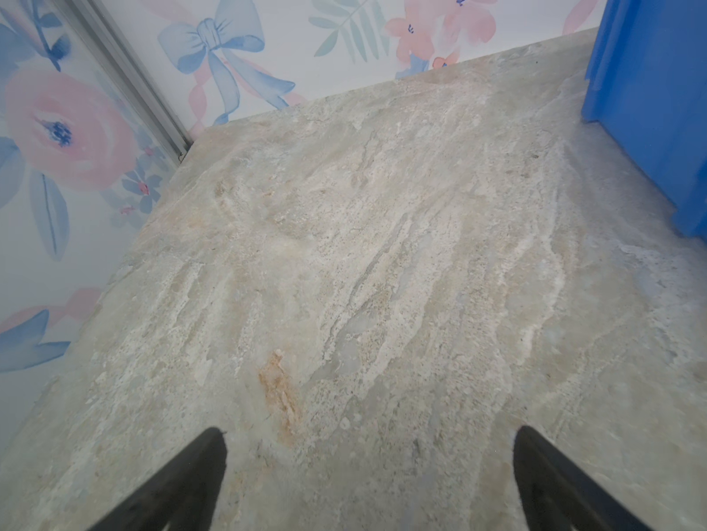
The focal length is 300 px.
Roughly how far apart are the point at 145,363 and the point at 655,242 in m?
0.358

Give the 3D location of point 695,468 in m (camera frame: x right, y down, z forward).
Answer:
(0.143, 0.079, 0.114)

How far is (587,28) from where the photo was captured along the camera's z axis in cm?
35.6

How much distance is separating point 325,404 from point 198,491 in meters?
0.099

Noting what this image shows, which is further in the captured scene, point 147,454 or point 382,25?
point 382,25

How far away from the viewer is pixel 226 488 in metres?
0.161

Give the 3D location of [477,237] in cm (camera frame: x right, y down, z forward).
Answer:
(9.2, -1.9, 21.5)

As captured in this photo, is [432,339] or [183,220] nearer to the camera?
[432,339]

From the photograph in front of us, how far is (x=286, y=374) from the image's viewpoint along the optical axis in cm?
19.2

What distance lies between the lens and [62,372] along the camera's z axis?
0.819 ft

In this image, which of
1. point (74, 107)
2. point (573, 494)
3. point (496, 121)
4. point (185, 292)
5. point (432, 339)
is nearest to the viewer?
point (573, 494)

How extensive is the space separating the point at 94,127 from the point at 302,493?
0.461 meters

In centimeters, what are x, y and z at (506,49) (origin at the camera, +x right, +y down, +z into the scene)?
(21.0, -27.4, 40.0)

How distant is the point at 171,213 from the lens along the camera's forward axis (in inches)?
13.83

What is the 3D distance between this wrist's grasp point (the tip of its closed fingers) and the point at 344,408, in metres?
0.081

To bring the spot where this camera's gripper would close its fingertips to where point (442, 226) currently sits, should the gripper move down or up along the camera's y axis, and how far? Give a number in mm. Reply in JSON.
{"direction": "up", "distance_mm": 81}

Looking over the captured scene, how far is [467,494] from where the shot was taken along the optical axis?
131mm

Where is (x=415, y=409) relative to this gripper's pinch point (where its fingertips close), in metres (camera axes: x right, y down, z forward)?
(0.029, 0.021, 0.066)

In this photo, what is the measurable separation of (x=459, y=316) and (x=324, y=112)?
332 mm

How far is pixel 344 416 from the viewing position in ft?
0.546

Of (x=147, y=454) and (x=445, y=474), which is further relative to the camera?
(x=147, y=454)

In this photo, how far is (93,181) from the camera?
0.376 m

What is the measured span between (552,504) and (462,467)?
7.2 cm

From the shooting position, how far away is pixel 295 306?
0.223 metres

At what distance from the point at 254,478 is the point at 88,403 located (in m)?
0.152

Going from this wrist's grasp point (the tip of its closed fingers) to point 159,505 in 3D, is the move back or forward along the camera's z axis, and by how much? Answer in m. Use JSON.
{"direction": "back", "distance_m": 0.026}

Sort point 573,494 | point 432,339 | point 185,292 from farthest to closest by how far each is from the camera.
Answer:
point 185,292 → point 432,339 → point 573,494
